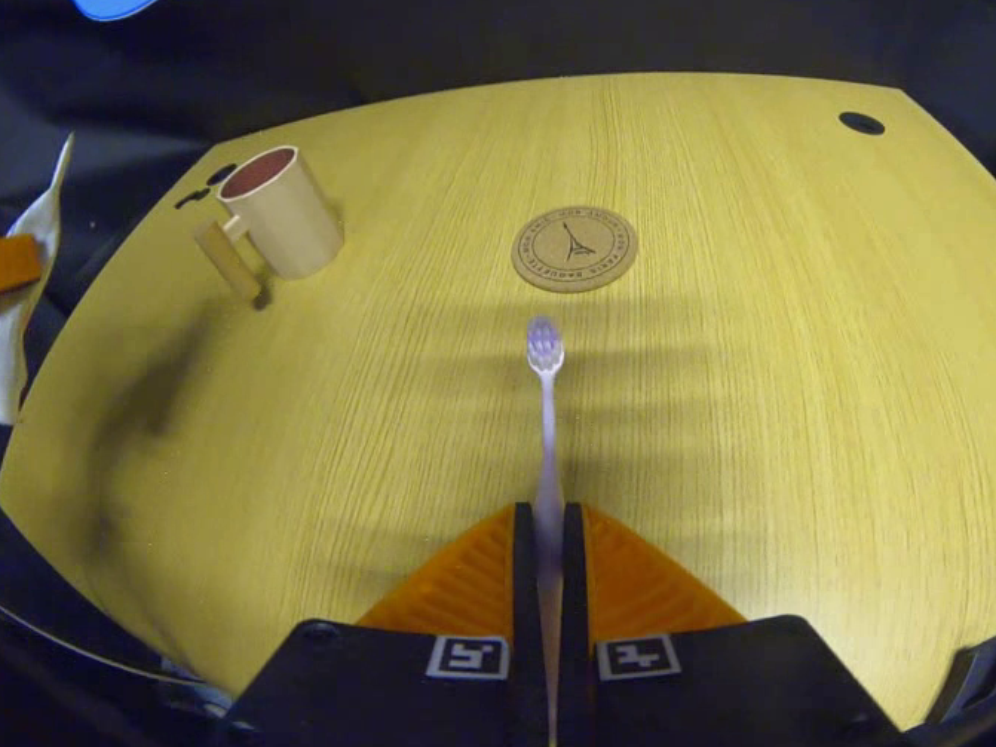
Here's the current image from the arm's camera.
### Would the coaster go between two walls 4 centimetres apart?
No.

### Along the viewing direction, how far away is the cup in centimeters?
Around 32.3 centimetres.

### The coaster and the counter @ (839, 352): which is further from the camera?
The coaster.

